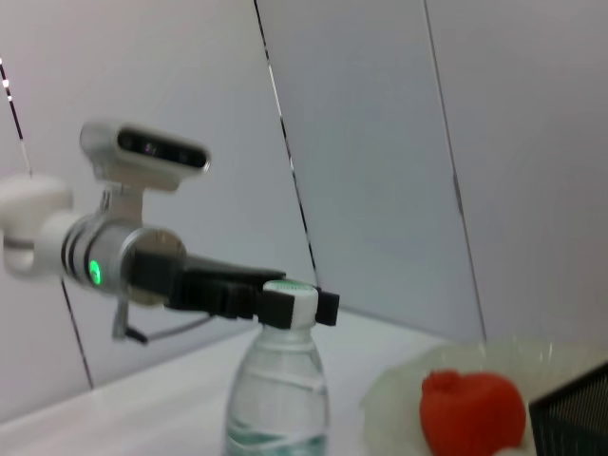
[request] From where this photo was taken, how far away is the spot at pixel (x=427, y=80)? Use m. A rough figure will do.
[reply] 0.67 meters from the camera.
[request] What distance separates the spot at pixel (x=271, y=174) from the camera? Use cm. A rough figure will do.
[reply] Looks like 100 centimeters.
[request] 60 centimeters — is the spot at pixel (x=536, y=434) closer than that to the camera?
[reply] Yep
